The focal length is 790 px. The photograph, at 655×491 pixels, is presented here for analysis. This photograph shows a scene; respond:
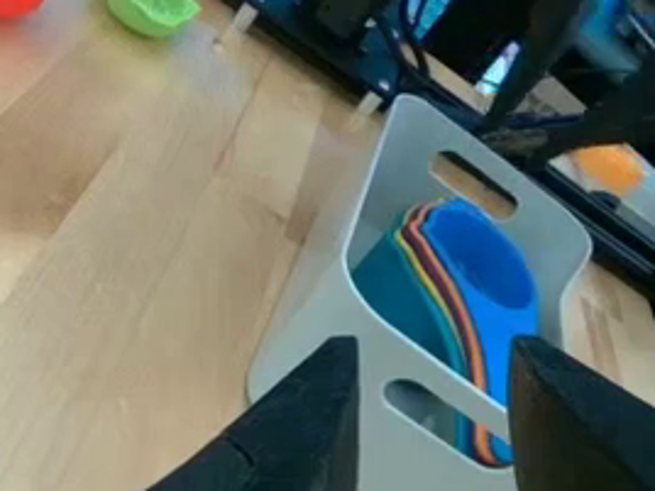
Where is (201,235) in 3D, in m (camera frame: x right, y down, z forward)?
(-0.059, -0.005, 0.377)

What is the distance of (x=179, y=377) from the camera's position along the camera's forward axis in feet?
1.027

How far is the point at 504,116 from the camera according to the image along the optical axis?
35.8 centimetres

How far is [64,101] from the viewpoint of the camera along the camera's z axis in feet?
1.248

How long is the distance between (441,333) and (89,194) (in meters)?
0.165

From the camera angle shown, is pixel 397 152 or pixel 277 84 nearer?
pixel 397 152

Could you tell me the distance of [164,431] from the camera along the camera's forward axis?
29.3 cm

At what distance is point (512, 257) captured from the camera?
0.385m

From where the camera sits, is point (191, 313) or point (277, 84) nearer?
point (191, 313)

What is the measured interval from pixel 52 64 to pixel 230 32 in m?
0.161

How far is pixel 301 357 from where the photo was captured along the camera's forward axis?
0.997ft

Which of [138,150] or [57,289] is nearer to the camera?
[57,289]

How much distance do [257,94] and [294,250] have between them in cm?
13.2

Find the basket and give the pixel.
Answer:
(326, 318)

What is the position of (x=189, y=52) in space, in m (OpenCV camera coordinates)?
(-0.083, -0.117, 0.479)

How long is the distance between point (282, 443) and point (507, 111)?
1.000ft

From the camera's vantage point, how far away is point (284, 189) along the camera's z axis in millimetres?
445

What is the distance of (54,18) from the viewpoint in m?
0.422
